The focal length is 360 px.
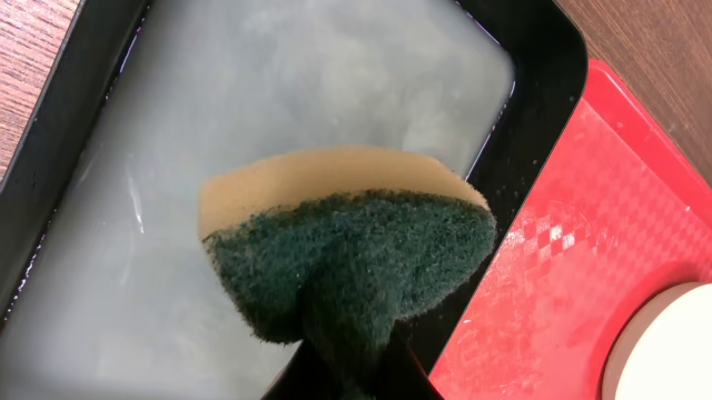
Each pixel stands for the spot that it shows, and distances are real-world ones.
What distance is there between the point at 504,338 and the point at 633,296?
153mm

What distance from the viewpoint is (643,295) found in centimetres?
33.0

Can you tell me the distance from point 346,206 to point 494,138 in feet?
0.534

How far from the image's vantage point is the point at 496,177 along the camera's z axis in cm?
19.5

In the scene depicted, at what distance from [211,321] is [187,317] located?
1.1 centimetres

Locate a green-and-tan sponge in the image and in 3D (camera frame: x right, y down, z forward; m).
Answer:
[350,250], at (-0.001, 0.010, 0.071)

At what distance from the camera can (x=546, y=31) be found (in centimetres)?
17.2

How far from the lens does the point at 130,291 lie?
0.509 ft

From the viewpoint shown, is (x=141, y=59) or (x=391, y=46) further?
(x=391, y=46)

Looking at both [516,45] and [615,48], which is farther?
[615,48]

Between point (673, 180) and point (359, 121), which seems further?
point (673, 180)

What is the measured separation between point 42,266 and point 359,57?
158mm

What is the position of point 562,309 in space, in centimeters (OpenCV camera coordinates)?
(16.4, 8.7, 28.7)

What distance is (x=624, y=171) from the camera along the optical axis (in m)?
0.272

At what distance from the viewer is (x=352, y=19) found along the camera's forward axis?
0.163m

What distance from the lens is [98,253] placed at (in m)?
0.146

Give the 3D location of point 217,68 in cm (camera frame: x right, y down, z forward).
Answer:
(-5.7, -5.4, 14.6)

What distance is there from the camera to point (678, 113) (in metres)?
0.284
